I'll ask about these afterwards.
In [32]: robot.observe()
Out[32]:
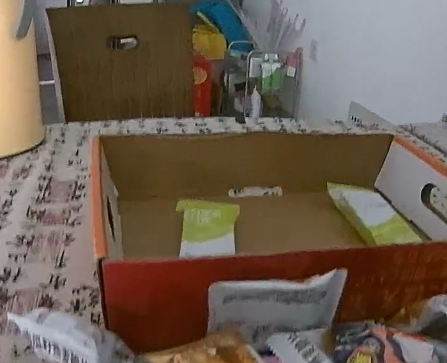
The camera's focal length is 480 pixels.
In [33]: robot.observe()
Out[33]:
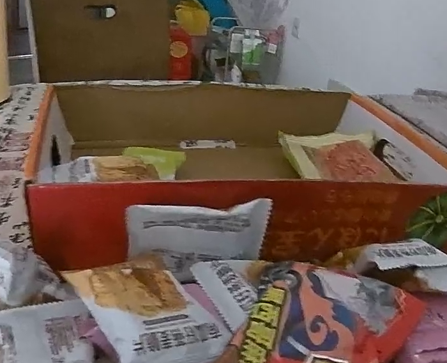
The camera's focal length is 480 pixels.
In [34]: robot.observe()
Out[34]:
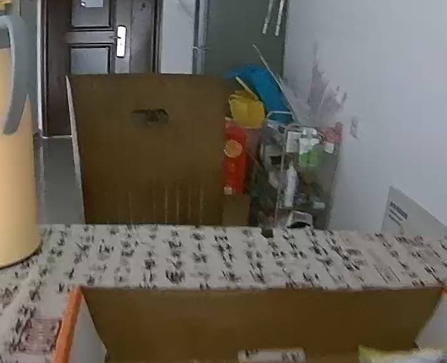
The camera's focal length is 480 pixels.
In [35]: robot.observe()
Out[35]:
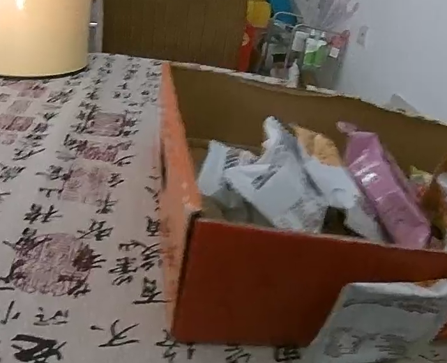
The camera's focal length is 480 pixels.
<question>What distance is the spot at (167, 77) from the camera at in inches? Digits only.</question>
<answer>13.1</answer>
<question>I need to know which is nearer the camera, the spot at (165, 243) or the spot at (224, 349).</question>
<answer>spot at (224, 349)</answer>
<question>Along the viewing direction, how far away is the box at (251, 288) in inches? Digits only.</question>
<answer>7.8</answer>
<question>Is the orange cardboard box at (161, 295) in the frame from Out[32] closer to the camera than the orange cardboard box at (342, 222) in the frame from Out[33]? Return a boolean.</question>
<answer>true</answer>
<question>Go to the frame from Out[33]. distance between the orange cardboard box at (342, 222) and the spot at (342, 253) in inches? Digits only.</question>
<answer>1.0</answer>
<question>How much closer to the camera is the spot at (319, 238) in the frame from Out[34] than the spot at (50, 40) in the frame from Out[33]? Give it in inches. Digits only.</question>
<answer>18.9</answer>
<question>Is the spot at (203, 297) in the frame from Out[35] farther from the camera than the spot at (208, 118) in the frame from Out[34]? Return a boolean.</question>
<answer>false</answer>
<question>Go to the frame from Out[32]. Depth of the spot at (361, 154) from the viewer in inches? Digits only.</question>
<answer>20.4</answer>
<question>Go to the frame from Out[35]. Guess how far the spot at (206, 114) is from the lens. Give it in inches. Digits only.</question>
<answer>15.6</answer>
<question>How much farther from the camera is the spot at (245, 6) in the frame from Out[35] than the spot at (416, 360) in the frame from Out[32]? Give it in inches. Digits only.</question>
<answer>39.1</answer>
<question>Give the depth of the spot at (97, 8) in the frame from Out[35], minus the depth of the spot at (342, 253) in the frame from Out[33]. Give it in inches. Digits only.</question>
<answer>29.0</answer>
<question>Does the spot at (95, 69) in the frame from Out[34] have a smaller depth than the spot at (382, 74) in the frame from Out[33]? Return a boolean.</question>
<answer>false</answer>
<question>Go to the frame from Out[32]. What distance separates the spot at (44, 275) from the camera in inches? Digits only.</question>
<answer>13.7</answer>
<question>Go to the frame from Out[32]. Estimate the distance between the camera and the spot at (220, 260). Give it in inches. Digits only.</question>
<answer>10.1</answer>
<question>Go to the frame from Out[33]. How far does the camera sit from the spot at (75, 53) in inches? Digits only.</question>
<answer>46.9</answer>
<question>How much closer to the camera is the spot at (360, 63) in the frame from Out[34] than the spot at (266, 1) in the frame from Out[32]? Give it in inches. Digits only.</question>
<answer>28.2</answer>
